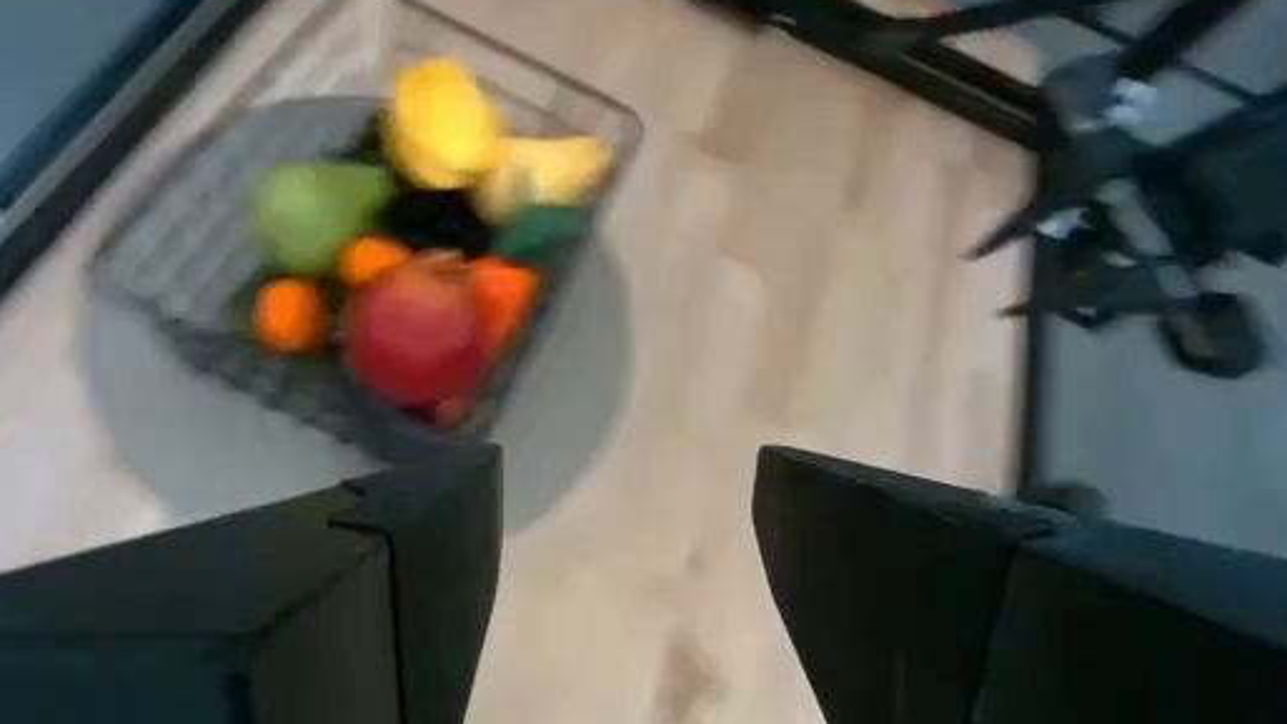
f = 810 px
A vertical line starts at the photo's centre and slides sideways. To reach a side edge without ever crossing the red apple, which way should it slide, right or left? right
If someone viewed this photo upside down, would the red apple look lower than the green pear-shaped toy fruit seen at column 319, row 199 to them? no
Would turning the camera left reduce the error in centring the red apple? yes
In a right-to-left scan of the image, is the green pear-shaped toy fruit seen at column 319, row 199 met after or before the midpoint? after
